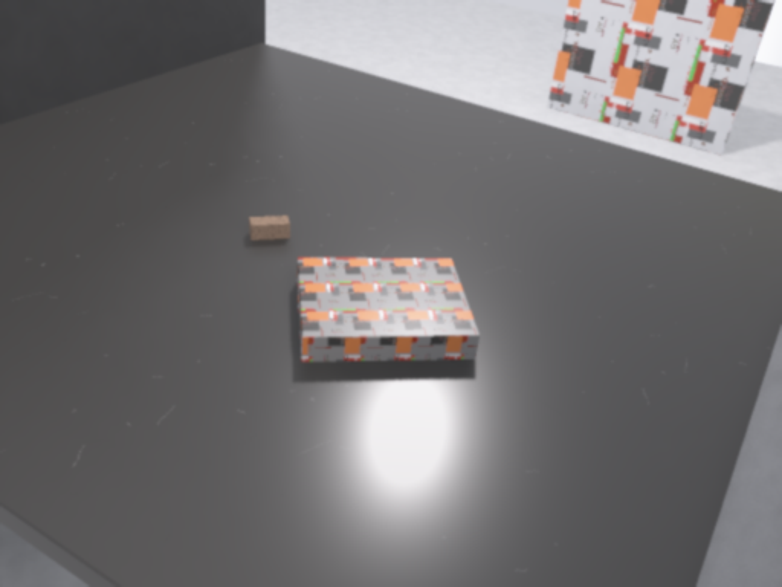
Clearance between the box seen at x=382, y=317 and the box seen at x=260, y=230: 10 cm
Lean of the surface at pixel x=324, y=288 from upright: 90°
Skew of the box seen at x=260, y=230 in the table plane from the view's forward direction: 72°
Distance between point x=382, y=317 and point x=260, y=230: 26 cm
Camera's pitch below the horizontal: 34°
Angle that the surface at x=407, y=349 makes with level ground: 90°
